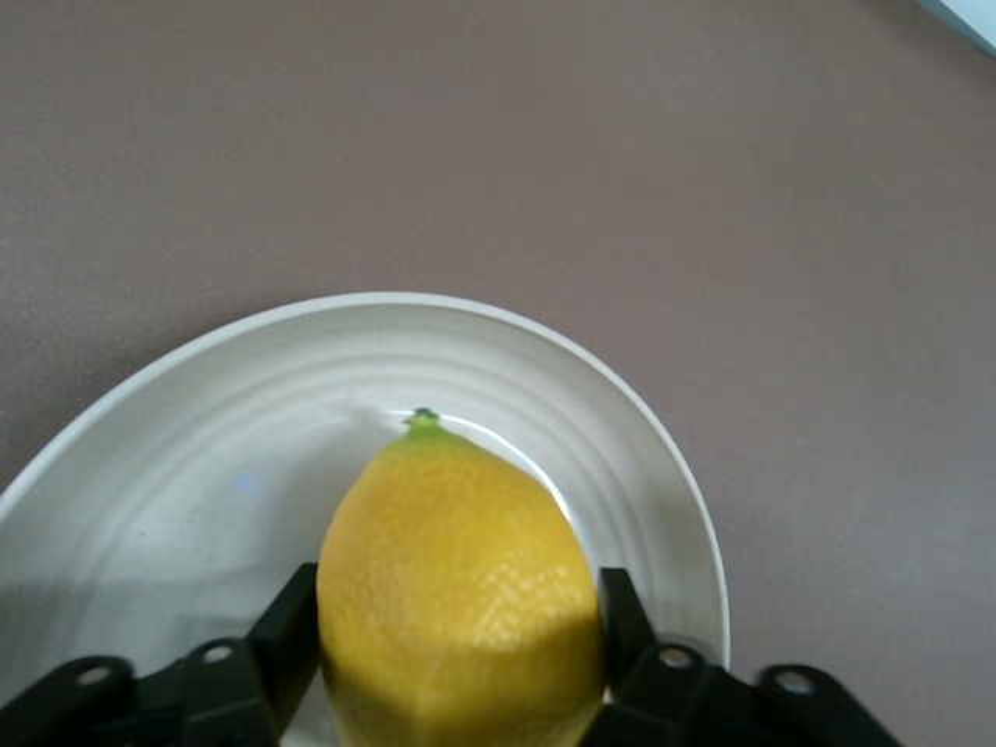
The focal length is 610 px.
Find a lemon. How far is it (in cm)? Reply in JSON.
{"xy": [461, 585], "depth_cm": 11.4}
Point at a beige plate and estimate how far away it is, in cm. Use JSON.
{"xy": [187, 466], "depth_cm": 13.9}
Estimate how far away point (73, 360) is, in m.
0.141
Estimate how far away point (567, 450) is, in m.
0.180
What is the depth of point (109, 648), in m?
0.133
